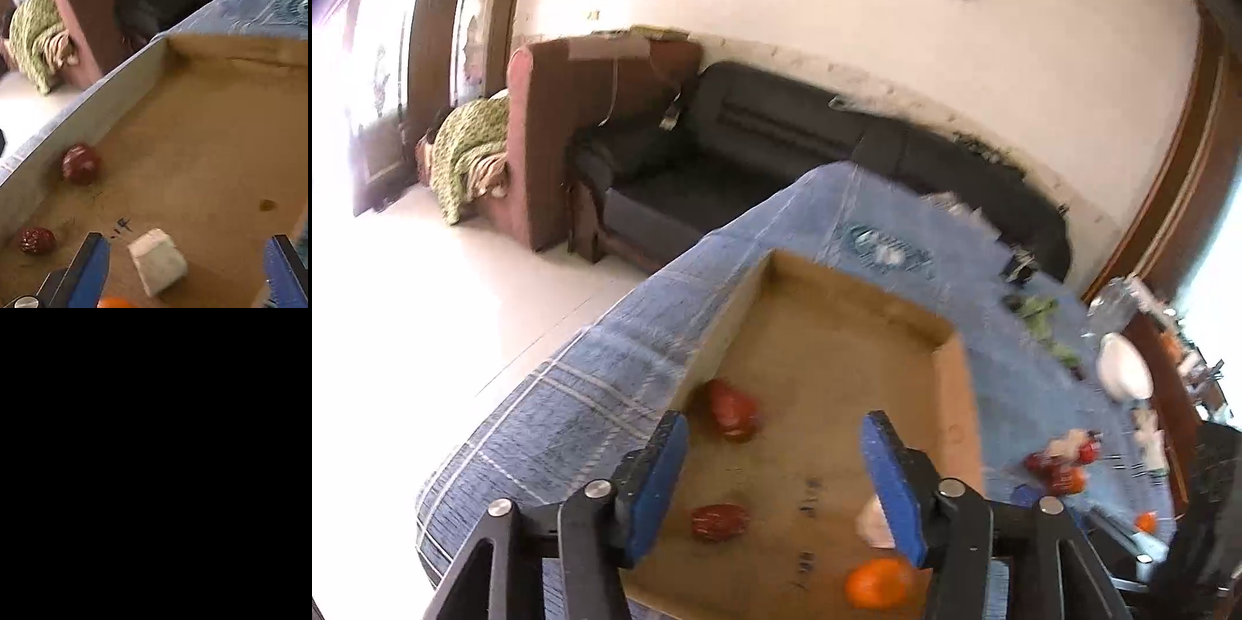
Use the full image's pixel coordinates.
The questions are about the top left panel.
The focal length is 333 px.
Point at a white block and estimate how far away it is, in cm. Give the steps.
Location: (157, 262)
Edge pixels: (141, 235), (171, 285)
Apparent span = √((171 - 141)² + (285 - 235)²) = 58 px
Physical span ≈ 3.1 cm
Depth = focal length · physical span / apparent span = 333 · 3.1 / 58 = 17.8 cm
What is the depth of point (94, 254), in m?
0.101
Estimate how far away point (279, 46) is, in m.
0.274
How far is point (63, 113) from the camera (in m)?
0.347
